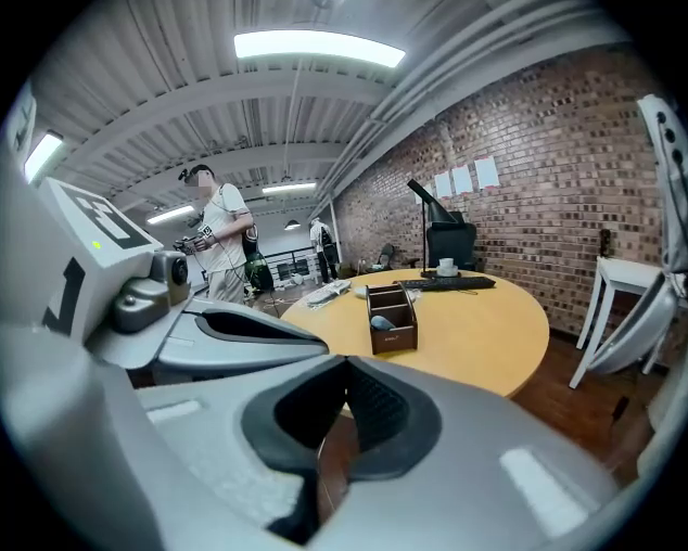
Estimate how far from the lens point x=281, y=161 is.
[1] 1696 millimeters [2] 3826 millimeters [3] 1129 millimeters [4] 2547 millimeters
[4]
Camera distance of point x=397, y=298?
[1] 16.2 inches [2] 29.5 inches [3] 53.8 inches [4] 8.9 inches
[1]
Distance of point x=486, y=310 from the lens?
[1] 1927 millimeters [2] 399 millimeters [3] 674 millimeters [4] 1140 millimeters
[2]
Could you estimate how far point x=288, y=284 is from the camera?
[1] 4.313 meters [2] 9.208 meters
[1]
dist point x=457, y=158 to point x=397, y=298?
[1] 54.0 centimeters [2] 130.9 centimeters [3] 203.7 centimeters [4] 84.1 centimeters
[3]
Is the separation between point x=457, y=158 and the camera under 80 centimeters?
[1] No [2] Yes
[1]
